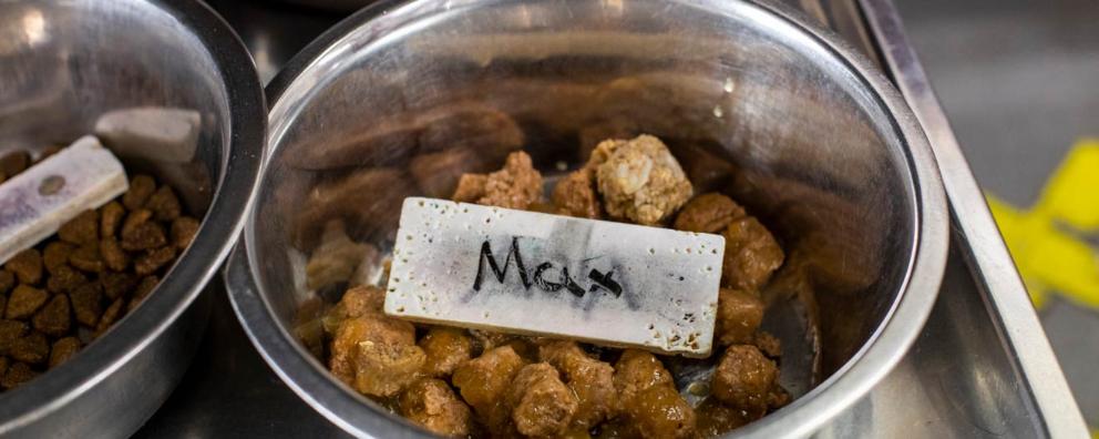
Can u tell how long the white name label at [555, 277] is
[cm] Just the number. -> 7.2
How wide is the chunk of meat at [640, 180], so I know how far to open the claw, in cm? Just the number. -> 2.1
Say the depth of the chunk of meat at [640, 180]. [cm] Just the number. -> 37.0
